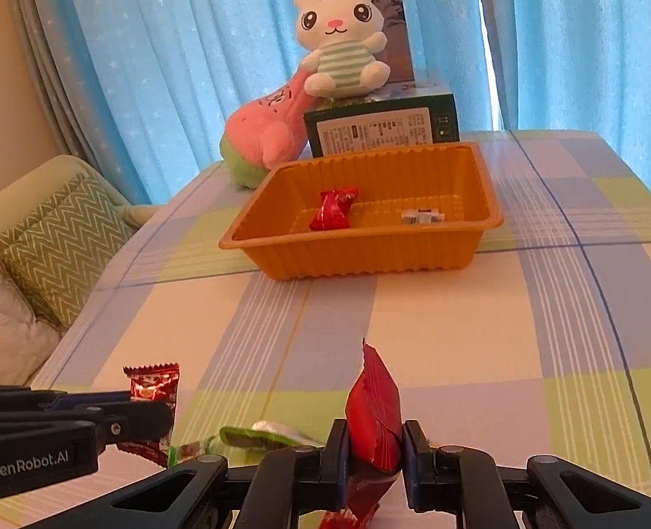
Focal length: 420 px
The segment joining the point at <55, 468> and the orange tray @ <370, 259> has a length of 33.5 cm.
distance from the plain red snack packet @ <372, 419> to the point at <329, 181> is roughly 47.0 cm
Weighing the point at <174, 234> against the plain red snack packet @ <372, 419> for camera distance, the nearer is the plain red snack packet @ <372, 419>.
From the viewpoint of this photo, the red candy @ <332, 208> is 50.6 cm away.
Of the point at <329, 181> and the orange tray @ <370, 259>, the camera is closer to the orange tray @ <370, 259>.
